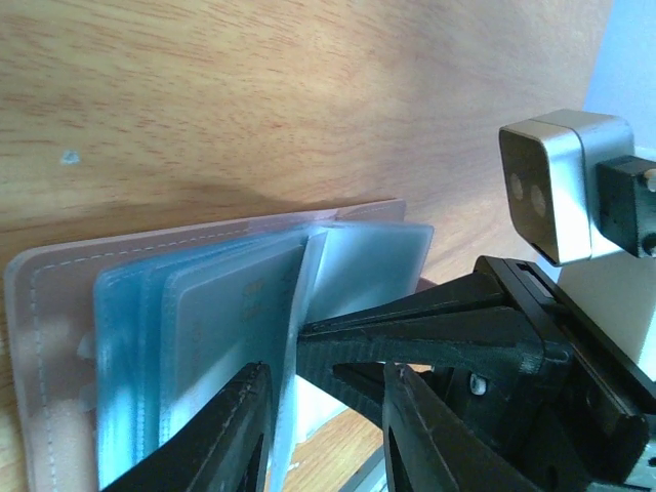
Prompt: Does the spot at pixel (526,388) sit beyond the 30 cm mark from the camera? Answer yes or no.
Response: no

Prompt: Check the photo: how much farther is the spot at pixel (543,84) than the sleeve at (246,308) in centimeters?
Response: about 23.9 cm

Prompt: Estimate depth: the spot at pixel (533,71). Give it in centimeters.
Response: about 31.3 cm

